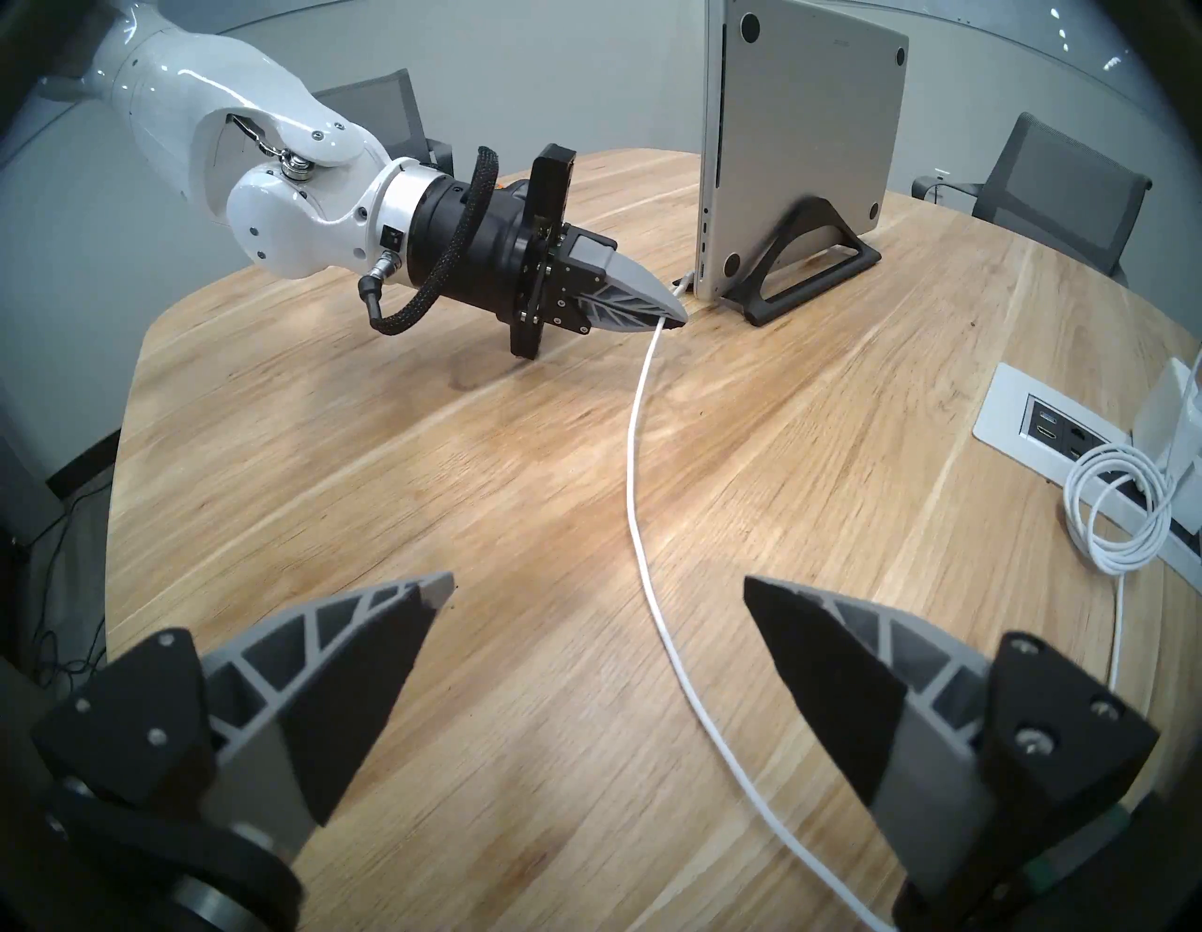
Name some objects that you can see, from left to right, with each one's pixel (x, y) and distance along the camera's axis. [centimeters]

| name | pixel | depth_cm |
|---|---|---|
| gray mesh office chair | [386, 106] | 135.0 |
| silver laptop | [802, 99] | 30.5 |

